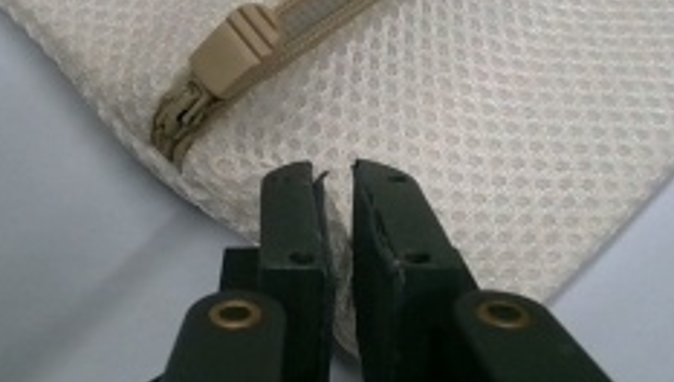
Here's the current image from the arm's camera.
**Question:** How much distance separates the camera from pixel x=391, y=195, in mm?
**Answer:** Roughly 90 mm

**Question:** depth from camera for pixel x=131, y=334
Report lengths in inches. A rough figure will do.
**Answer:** Roughly 4 in

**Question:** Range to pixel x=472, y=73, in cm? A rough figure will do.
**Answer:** Roughly 12 cm

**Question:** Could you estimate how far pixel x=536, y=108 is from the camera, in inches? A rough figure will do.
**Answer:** Roughly 5 in

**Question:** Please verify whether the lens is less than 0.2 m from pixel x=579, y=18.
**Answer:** Yes

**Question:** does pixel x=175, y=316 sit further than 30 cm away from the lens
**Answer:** No

